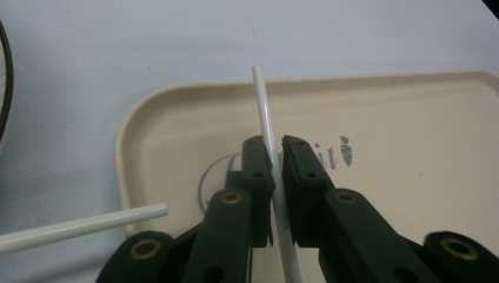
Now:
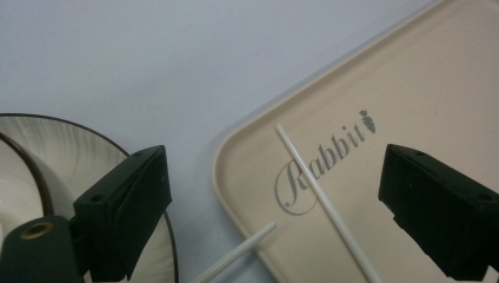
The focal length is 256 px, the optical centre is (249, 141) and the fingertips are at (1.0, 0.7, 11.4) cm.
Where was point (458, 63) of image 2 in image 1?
[457, 135]
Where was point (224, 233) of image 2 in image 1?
[101, 203]
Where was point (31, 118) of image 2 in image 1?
out of view
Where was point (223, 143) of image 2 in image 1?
[160, 90]
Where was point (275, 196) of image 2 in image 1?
[198, 186]
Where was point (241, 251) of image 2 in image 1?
[109, 223]
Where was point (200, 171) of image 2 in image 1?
[114, 117]
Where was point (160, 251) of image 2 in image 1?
out of view
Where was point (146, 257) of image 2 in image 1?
out of view
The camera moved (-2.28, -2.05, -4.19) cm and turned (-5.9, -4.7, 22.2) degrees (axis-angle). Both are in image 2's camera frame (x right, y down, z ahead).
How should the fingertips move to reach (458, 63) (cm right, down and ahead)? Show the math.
Match in image 1: (457, 135)
Lens distortion: small
Without the rotation = (457, 135) rotated by (5.9, 4.7, -22.2) degrees = (475, 17)
Parallax in y = 17 - 63 = -46 px
Pixels from centre = 17 - 141 = -124 px
Depth = (focal length * move down - pixels from centre * move ahead) / parallax = (256 * (-2.05) - (-124) * (-4.19)) / (-46) = (-524.8 - 519.56) / (-46) = -1044.36 / (-46) = 22.7 cm
Right of the camera ~ 18.7 cm
Down from the camera ~ -7.0 cm
From the fingertips = (right, down, depth) - fingertips = (18.7, -7.0, 22.7) - (1.0, 0.7, 11.4) = (17.7, -7.7, 11.3) cm
Is that point where the fingertips would close? no
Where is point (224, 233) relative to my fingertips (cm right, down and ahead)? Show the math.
Match in image 1: (101, 203)
Lens distortion: small
Without the rotation = (101, 203) rotated by (5.9, 4.7, -22.2) degrees = (158, 218)
Parallax in x = 158 - 224 = -66 px
Pixels from centre = 158 - 249 = -91 px
Depth = (focal length * move right - pixels from centre * move ahead) / parallax = (256 * (-2.28) - (-91) * (-4.19)) / (-66) = (-583.68 - 381.29) / (-66) = -964.97 / (-66) = 14.6 cm
Right of the camera = (x - centre x) * depth / focal length = (224 - 249) * 14.6 / 256 = -1.4 cm
Down from the camera = (y - centre y) * depth / focal length = (233 - 141) * 14.6 / 256 = 5.2 cm
From the fingertips = (right, down, depth) - fingertips = (-1.4, 5.2, 14.6) - (1.0, 0.7, 11.4) = (-2.4, 4.5, 3.2) cm
Is that point where the fingertips would close? no
